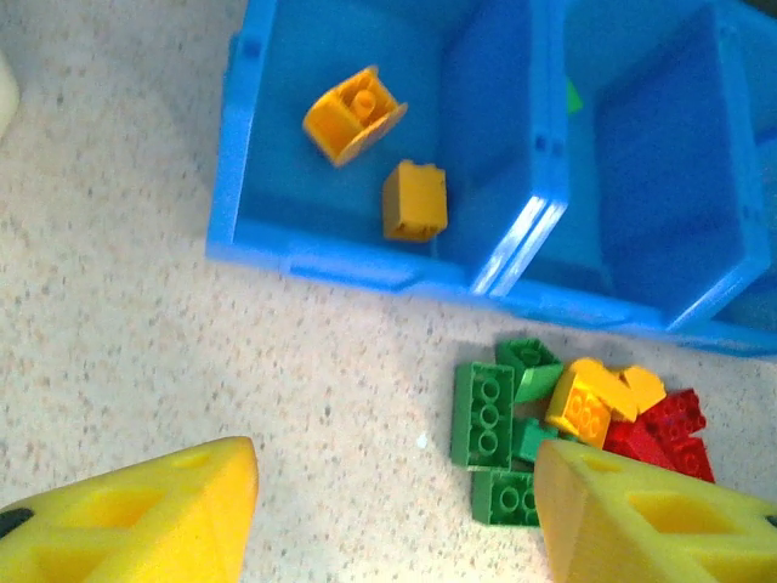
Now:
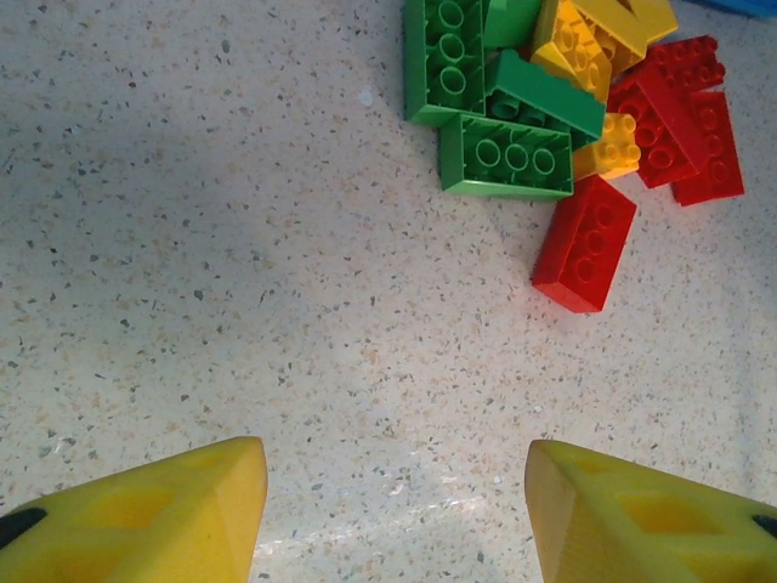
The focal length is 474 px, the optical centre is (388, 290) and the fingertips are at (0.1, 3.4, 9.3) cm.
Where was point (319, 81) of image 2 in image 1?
[390, 432]
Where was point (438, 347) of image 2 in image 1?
out of view
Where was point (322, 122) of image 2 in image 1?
[388, 464]
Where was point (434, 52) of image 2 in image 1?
[476, 418]
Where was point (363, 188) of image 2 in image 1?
[412, 517]
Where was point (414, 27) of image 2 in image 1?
[463, 393]
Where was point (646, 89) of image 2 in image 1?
[635, 444]
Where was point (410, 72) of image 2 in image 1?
[457, 428]
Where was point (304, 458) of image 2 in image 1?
out of view
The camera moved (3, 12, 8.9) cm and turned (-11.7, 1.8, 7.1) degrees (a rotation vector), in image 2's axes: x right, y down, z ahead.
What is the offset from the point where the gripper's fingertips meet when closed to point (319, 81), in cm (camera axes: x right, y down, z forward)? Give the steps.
Same point in image 1: (390, 432)
Lens distortion: small
Corrected for the turn = (390, 432) rotated by (11.7, -1.8, -7.1) degrees = (386, 331)
Parallax in y = 331 - 81 = 250 px
Pixels from centre = 331 - 290 = 41 px
Depth = (focal length * move down - pixels from centre * move ahead) / parallax = (474 * 12 - 41 * 8.9) / 250 = (5688 - 364.9) / 250 = 5323.1 / 250 = 21.3 cm
Right of the camera = (x - centre x) * depth / focal length = (319 - 388) * 21.3 / 474 = -3.1 cm
Down from the camera = (y - centre y) * depth / focal length = (81 - 290) * 21.3 / 474 = -9.4 cm
From the fingertips = (right, down, depth) - fingertips = (-3.1, -9.4, 21.3) - (0.1, 3.4, 9.3) = (-3.2, -12.8, 12.0) cm
Between the fingers? no
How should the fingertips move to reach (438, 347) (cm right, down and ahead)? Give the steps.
Same point in image 1: out of view, so can't triangulate
Depth by eye ~ 22.3 cm
Right of the camera = (x - centre x) * depth / focal length = (438 - 388) * 22.3 / 474 = 2.4 cm
Down from the camera = (y - centre y) * depth / focal length = (347 - 290) * 22.3 / 474 = 2.7 cm
From the fingertips = (right, down, depth) - fingertips = (2.4, 2.7, 22.3) - (0.1, 3.4, 9.3) = (2.3, -0.7, 13.0) cm
Between the fingers? no
